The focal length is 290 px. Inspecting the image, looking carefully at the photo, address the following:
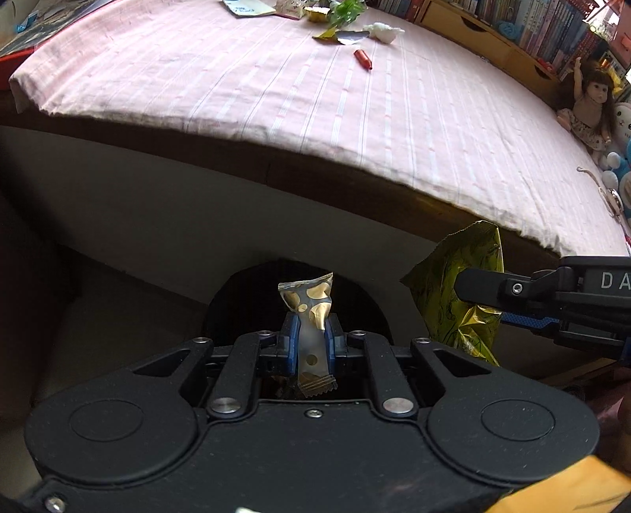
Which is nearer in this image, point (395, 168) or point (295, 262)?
point (395, 168)

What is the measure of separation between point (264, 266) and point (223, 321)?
0.095 meters

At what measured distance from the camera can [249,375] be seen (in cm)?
7.1

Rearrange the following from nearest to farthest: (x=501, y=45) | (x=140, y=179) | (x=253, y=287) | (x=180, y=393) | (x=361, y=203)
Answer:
1. (x=180, y=393)
2. (x=361, y=203)
3. (x=140, y=179)
4. (x=253, y=287)
5. (x=501, y=45)

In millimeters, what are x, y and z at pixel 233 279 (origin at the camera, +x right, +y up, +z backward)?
(-107, -42, -386)

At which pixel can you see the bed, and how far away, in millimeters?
(275, 98), 219 millimeters

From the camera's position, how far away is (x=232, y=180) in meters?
0.301

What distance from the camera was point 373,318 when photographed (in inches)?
16.75

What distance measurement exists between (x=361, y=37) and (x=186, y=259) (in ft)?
1.519

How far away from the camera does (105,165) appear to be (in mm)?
313

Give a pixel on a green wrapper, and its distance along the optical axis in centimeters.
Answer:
[344, 11], 31.4 centimeters

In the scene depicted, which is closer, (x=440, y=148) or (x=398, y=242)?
(x=440, y=148)

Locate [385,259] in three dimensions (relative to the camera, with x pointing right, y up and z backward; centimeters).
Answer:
(9.3, -1.4, -37.3)

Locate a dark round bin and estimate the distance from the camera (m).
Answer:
[236,299], 0.398 m

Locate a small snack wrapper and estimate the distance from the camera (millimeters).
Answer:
[311, 311], 144 millimeters

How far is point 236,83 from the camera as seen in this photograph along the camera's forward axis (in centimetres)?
22.0

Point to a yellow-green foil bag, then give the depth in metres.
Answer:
(445, 292), 0.164 metres

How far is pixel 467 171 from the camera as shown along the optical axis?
0.236 meters

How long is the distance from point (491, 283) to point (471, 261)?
0.109 feet

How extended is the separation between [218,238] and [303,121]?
258 millimetres

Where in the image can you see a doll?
[587,106]

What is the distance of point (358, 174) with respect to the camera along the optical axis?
0.685 ft

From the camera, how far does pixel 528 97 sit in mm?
485
